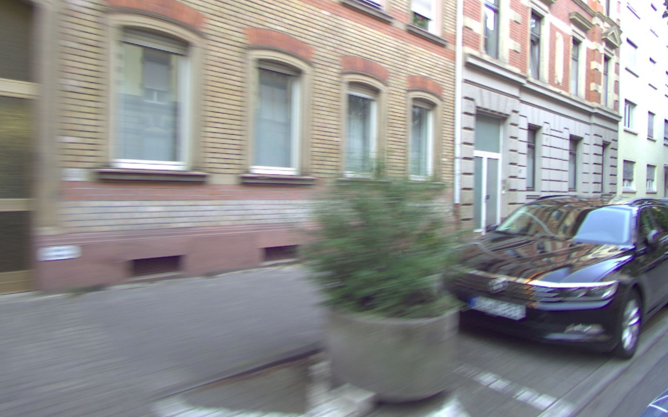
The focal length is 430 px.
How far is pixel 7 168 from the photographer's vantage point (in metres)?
4.84

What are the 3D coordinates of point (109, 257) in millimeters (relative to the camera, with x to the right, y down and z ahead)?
(-2862, 599, 5389)

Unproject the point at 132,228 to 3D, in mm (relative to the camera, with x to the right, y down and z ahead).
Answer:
(-2699, 253, 5658)

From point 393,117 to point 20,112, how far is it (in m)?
6.59

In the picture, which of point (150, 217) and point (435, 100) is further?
point (435, 100)

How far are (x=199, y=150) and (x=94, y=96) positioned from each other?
1515mm

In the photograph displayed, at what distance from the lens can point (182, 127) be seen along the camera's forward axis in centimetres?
621

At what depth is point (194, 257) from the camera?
20.1 ft

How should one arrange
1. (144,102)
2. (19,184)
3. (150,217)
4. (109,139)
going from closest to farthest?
(19,184) < (109,139) < (150,217) < (144,102)

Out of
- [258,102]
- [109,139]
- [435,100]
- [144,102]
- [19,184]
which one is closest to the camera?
[19,184]

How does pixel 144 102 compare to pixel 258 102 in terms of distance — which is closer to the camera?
pixel 144 102

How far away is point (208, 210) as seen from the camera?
6.39 metres

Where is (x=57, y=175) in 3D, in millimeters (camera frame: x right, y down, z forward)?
(-3302, -375, 4977)

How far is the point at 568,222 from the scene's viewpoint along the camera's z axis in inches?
267

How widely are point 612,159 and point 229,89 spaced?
59.8 feet

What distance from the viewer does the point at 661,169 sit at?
82.5 ft

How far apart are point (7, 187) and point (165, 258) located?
2053 mm

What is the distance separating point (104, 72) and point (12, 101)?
41.7 inches

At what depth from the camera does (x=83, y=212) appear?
206 inches

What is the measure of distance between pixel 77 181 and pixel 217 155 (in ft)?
6.28

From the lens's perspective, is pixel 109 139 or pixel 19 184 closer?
pixel 19 184

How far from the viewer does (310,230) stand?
334cm

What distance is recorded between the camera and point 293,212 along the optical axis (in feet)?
11.0
